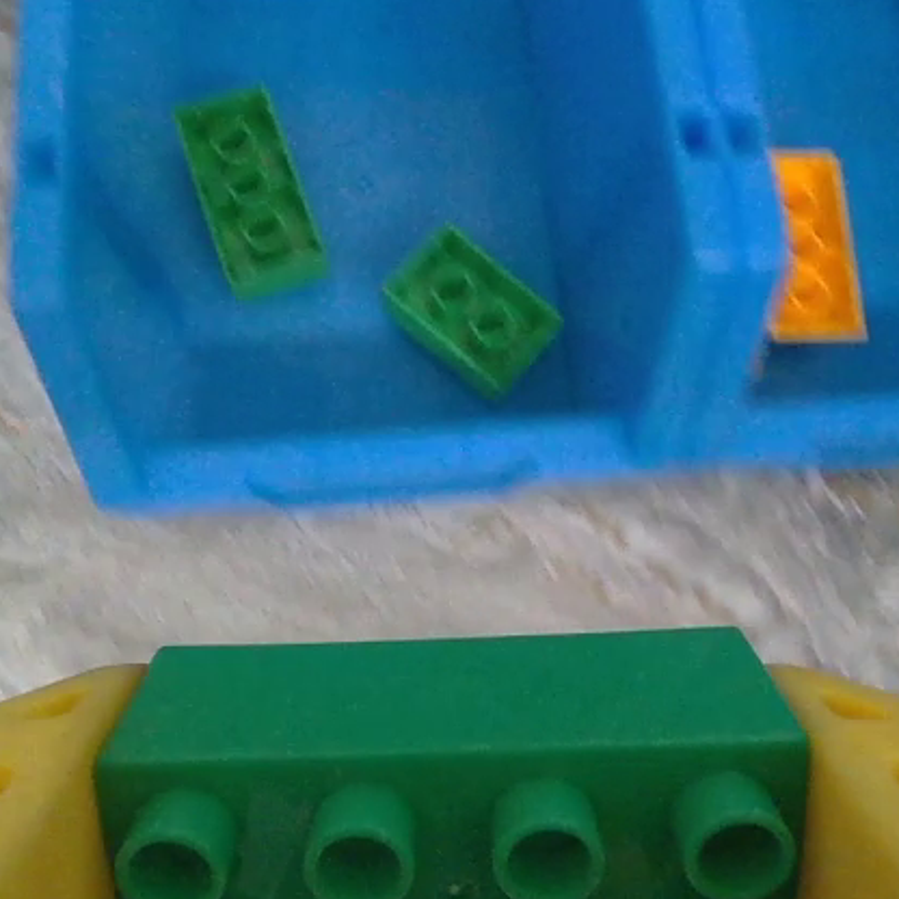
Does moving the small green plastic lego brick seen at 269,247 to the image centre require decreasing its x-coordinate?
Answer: no
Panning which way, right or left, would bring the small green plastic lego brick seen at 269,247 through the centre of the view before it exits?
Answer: left
